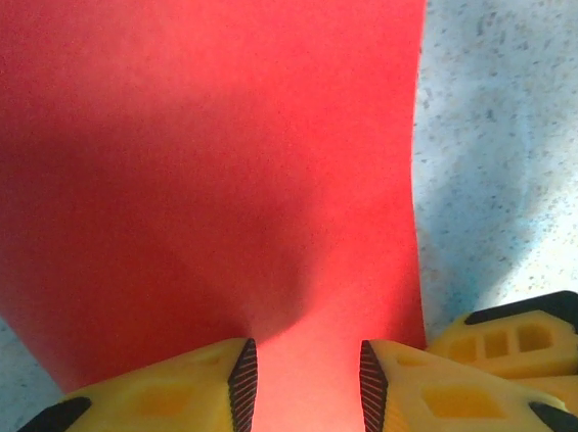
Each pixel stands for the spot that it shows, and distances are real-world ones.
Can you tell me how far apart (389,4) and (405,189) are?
0.176ft

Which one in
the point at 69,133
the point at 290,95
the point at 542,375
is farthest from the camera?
the point at 542,375

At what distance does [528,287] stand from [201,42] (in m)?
0.200

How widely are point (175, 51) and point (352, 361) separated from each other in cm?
10.0

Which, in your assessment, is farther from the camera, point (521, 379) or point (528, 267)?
point (528, 267)

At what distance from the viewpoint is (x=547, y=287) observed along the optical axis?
0.216 metres

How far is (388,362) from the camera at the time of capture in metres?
0.075

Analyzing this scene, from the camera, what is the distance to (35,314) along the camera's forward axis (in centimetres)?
7.3

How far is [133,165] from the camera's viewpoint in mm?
75

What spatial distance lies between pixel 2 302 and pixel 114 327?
0.020 meters

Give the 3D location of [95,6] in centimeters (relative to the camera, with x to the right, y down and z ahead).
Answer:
(-3.3, -3.5, 6.7)

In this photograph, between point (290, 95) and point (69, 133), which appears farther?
point (290, 95)

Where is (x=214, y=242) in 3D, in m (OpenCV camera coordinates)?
(-0.016, 0.006, 0.089)

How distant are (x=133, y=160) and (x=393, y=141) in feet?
0.244

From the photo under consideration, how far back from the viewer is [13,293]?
0.070 m

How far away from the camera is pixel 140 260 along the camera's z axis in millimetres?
81

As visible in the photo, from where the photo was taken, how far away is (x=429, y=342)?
0.154 metres

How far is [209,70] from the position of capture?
0.264 ft

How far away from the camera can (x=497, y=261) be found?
0.175 m

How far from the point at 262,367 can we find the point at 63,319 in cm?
5.0

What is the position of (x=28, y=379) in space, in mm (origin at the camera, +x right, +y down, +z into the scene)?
(-49, 31, 76)

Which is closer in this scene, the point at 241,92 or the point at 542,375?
the point at 241,92

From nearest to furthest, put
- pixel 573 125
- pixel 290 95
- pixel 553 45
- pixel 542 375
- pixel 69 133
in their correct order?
pixel 69 133
pixel 290 95
pixel 542 375
pixel 553 45
pixel 573 125
